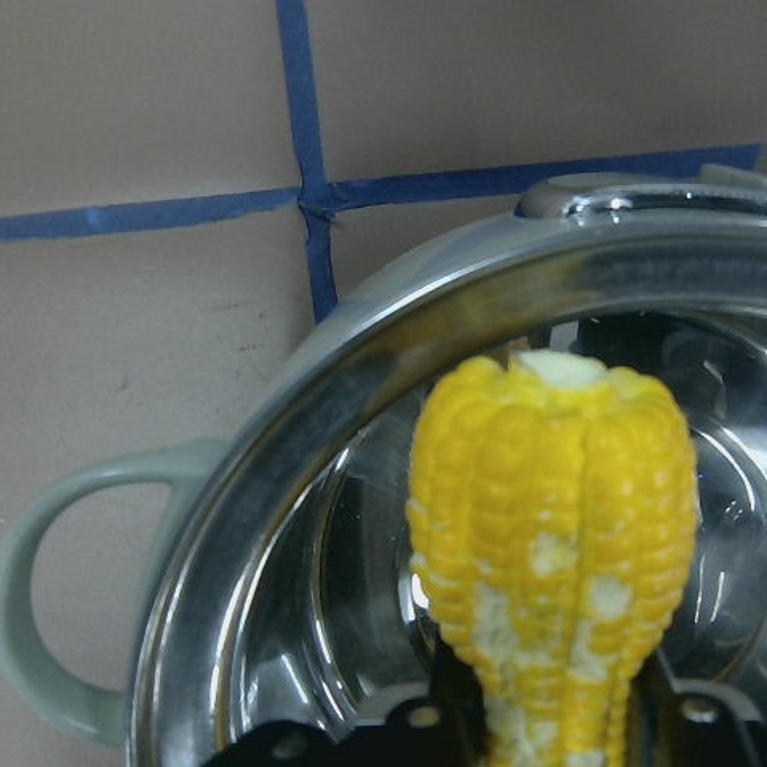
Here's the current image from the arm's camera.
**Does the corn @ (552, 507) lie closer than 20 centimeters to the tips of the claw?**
Yes

